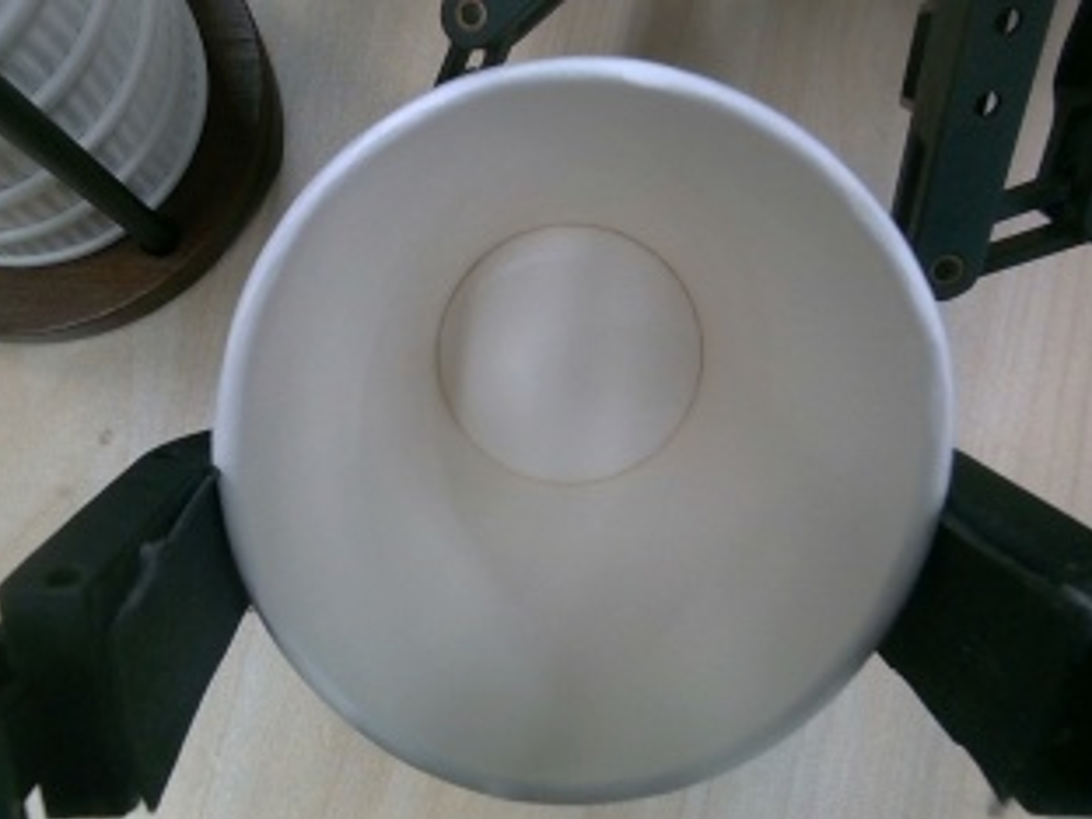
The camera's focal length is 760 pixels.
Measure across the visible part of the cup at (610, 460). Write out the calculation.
Real size ≈ 7.2 cm
Endpoints: (323, 173), (838, 688)
Apparent size = √((838 − 323)² + (688 − 173)²) = 728 px
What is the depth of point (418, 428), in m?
0.114
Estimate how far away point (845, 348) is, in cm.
8.0
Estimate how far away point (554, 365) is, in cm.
12.4
